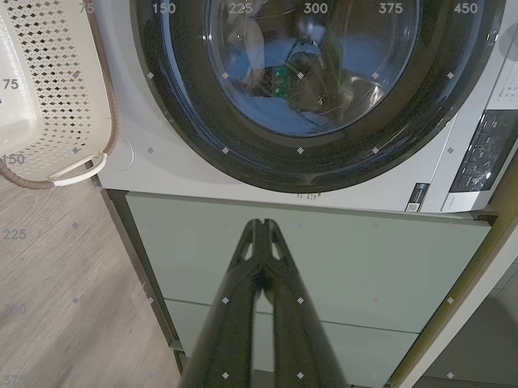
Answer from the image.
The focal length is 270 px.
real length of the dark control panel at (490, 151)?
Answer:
14.4 centimeters.
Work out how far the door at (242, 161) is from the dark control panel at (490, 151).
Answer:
40.8 centimeters.
